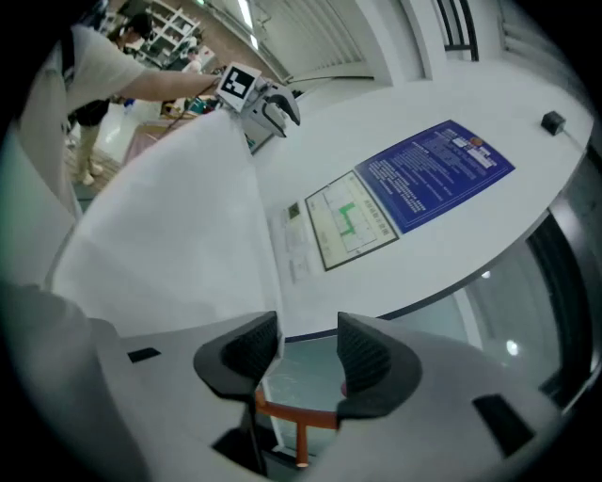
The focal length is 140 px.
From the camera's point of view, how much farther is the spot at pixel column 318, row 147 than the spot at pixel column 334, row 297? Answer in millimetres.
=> Around 291 mm, I think.
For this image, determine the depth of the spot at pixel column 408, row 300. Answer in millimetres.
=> The camera is 259 mm from the spot at pixel column 408, row 300.
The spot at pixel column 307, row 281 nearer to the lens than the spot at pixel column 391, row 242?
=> No.
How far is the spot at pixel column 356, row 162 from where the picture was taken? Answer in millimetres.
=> 466 mm or so.
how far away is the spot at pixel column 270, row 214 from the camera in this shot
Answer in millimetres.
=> The camera is 650 mm from the spot at pixel column 270, row 214.
